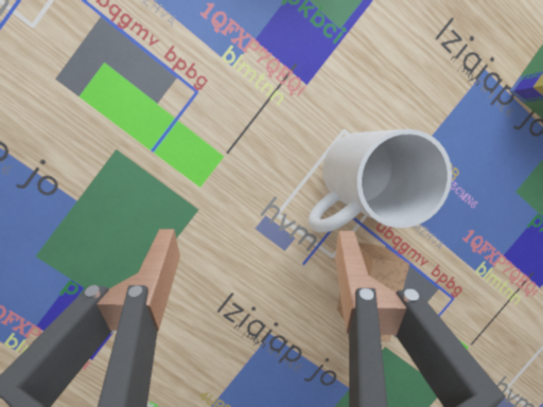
The mug closer than 50 centimeters to the fingertips? (yes/no)
Yes
how much further does the gripper need to advance to be level with the spot at pixel [521, 215]
Use centimeters. Number only.
17.7
How far must the end effector move forward until its tips are level with the spot at pixel [361, 116] (centimeters)? Number only.
20.6
